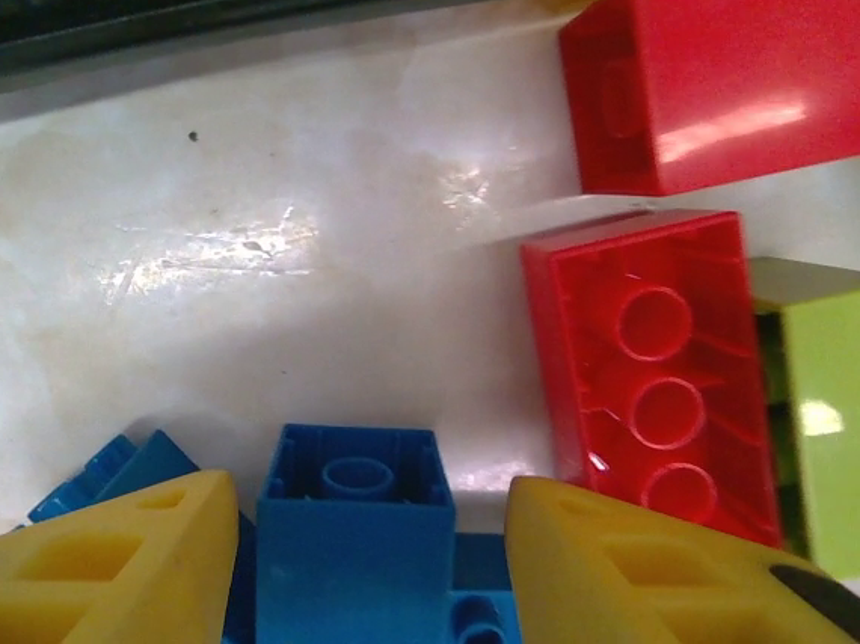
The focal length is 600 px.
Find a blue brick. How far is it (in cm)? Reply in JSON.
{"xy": [355, 507], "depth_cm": 9.3}
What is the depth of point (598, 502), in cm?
8.0
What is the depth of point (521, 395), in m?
0.12
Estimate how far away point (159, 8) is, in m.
0.08
